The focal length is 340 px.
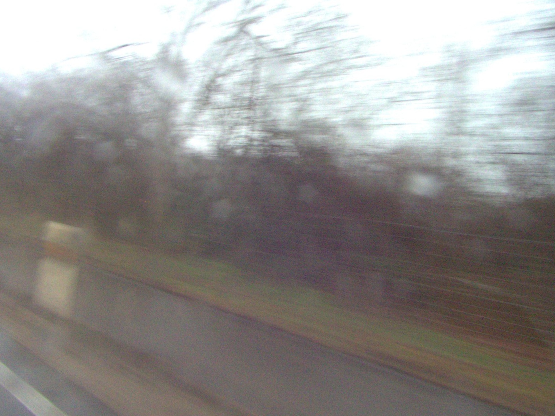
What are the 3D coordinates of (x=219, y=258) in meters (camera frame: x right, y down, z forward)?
(-1.66, 1.40, 9.87)

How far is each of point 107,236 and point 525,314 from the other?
1182 cm

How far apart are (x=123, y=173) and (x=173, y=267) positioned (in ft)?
23.1

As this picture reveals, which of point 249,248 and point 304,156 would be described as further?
point 249,248

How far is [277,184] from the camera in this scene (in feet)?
26.4

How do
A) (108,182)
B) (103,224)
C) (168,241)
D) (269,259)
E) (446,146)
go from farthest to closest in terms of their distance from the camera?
1. (108,182)
2. (103,224)
3. (168,241)
4. (269,259)
5. (446,146)

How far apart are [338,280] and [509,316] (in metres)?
3.53

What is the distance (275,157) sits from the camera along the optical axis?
9.60m

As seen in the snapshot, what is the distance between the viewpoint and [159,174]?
11.0 metres

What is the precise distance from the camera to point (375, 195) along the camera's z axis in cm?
816

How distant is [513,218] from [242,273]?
28.4 ft

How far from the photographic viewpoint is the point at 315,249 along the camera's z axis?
8.64 m

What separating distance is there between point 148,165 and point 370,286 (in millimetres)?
7689

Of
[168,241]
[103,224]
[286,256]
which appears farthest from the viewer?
[103,224]

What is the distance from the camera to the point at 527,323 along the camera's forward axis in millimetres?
6159

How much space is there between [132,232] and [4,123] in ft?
33.5

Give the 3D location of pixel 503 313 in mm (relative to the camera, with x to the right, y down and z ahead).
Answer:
(4698, 2122, 6955)

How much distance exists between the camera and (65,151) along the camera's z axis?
12339 millimetres

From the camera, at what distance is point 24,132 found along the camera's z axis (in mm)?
15242

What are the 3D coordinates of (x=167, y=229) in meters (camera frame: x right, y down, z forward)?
(-3.56, 0.68, 11.19)

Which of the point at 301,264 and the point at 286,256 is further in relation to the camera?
the point at 286,256

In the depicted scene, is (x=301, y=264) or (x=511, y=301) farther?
(x=301, y=264)

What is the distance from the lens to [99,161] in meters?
13.8
